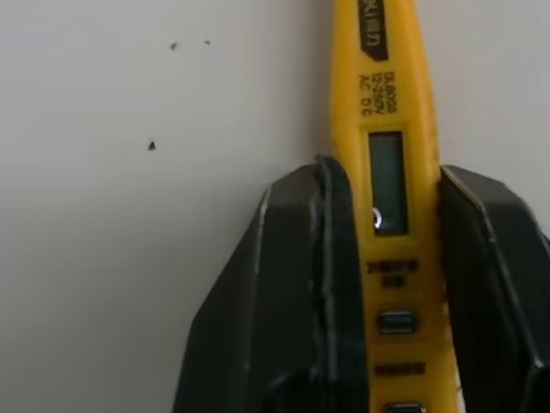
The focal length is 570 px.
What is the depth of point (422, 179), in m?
0.091
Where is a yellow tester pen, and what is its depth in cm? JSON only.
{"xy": [380, 32], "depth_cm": 9.5}
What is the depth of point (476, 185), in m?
0.086
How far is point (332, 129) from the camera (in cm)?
9.5
